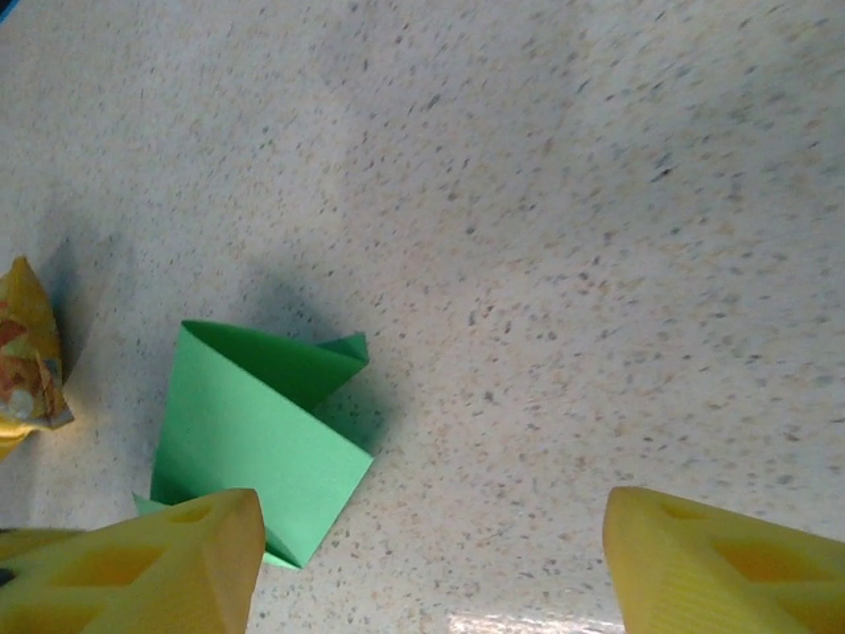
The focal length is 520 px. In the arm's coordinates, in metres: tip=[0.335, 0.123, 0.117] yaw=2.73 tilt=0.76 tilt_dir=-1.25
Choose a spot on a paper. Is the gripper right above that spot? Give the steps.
Paper: pixel (252, 422)
Spot straight below the gripper: (593, 439)
Error right in the image ≈ -0.132 m
Error up in the image ≈ 0.003 m
Image right, in the arm's axes = (cos(yaw), sin(yaw)) = (cos(2.73), sin(2.73)) = (-0.916, 0.400)
Image up, in the arm's axes = (-sin(yaw), cos(yaw)) = (-0.400, -0.916)
Move = error right × image right + error up × image up = -0.132 × (-0.916, 0.400) + 0.003 × (-0.400, -0.916) = (0.120, -0.056) m
Goal = tip + move = (0.335, 0.123) + (0.120, -0.056) = (0.455, 0.067) m
Length of the move = √(0.120² + (-0.056)²) = 0.132 m
Lined up (within 0.02 m)? 0.132 ≥ 0.02, so no
